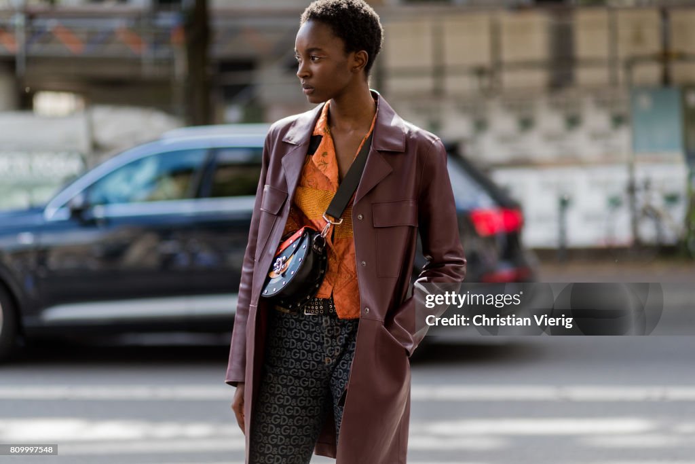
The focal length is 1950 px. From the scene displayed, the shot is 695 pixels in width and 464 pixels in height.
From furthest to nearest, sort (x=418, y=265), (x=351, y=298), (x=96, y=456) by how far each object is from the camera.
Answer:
1. (x=418, y=265)
2. (x=96, y=456)
3. (x=351, y=298)

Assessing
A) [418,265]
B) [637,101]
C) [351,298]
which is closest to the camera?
[351,298]

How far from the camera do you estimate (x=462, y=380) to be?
12.9 metres

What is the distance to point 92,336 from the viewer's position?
14055 mm

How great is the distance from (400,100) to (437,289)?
24.7 m

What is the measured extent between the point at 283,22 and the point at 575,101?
523cm

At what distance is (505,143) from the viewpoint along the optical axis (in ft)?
94.1

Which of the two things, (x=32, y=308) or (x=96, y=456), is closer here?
(x=96, y=456)

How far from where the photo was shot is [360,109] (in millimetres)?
5012

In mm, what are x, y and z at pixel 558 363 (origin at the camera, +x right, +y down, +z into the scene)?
(1526, 948, 14102)

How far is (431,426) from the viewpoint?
34.6 ft

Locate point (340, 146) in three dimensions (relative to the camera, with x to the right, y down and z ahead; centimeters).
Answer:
(-2, -22, 499)

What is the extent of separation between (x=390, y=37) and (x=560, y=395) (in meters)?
18.4

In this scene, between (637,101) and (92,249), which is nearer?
(92,249)

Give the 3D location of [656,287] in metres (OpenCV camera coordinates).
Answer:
(2.47, 0.44, 15.57)

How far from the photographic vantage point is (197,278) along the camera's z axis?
13.6 meters

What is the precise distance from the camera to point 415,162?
491cm

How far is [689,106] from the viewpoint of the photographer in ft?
91.5

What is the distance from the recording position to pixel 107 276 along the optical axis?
13758 millimetres

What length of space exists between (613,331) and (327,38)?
8.53 ft

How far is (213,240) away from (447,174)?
8.49m

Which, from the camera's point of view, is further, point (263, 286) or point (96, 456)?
point (96, 456)

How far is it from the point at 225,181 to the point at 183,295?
872 millimetres
